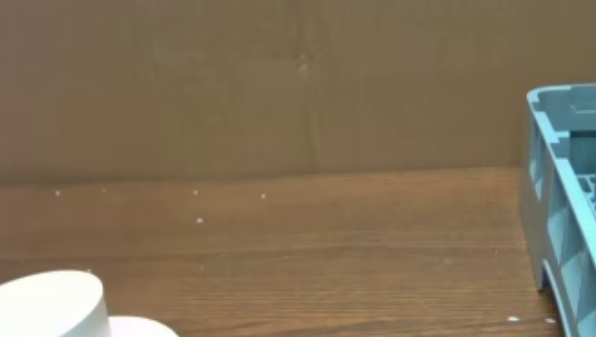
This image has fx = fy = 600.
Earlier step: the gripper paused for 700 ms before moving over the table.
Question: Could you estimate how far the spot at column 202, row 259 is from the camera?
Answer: around 534mm

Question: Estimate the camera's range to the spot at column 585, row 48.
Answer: around 551mm

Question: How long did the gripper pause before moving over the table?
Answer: 700 ms

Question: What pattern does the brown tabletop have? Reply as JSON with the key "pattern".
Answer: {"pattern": "wood grain"}

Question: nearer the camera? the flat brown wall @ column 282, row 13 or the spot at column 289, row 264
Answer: the spot at column 289, row 264

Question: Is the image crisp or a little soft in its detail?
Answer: A little soft

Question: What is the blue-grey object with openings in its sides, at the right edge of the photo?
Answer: It is a plastic crate or basket, only partly in view.

